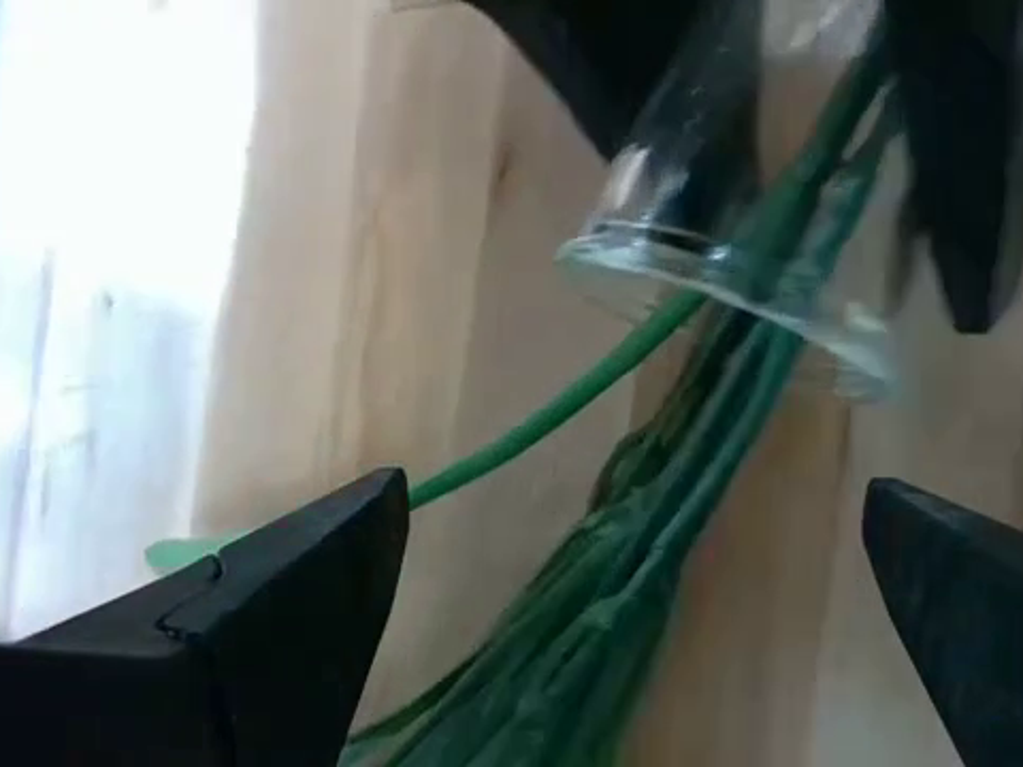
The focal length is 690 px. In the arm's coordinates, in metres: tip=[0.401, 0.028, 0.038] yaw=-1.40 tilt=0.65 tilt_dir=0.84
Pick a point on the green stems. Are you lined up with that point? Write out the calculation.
Green stems: pixel (717, 461)
Spot straight below the gripper: (646, 510)
Gap right in the image: about 0.014 m
Gap up in the image: about 0.008 m
Image right, in the arm's axes = (cos(yaw), sin(yaw)) = (cos(-1.40), sin(-1.40)) = (0.170, -0.985)
Image up, in the arm's axes = (-sin(yaw), cos(yaw)) = (0.985, 0.170)
Move = gap right * image right + gap up * image up = 0.014 * (0.170, -0.985) + 0.008 * (0.985, 0.170) = (0.010, -0.012) m
Target = tip + move = (0.401, 0.028) + (0.010, -0.012) = (0.411, 0.016) m
Length of the move = sqrt(0.010^2 + (-0.012)^2) = 0.016 m
Lined up (within 0.02 m)? 0.016 < 0.02, so yes
